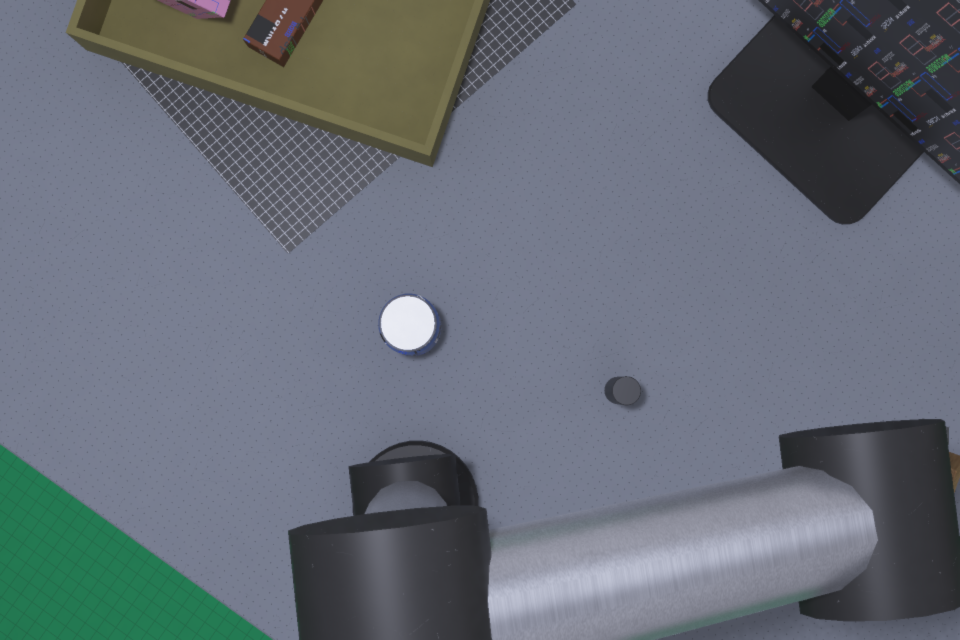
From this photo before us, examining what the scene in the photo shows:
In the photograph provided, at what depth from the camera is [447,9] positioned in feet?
4.867

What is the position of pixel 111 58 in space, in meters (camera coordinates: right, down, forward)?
(-0.402, -0.285, 1.482)

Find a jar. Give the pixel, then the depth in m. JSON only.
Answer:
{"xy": [409, 324], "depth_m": 1.370}

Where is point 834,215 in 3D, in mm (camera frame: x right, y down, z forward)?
(383, -113, 1466)

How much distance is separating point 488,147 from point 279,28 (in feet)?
0.842

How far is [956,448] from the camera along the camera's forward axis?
146.3 cm

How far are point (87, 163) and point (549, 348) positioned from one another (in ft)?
1.777

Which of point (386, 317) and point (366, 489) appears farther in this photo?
point (386, 317)

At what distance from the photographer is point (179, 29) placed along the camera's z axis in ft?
4.865

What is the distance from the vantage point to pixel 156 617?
220.5 cm

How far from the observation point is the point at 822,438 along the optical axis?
80.7cm

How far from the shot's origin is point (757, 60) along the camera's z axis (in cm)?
147.4

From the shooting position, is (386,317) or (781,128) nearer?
(386,317)

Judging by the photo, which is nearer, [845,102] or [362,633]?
[362,633]

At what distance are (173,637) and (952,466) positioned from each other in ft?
4.861

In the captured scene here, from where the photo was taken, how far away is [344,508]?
1.461 metres

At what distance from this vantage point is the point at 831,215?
1466 millimetres

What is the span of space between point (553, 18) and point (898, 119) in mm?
387
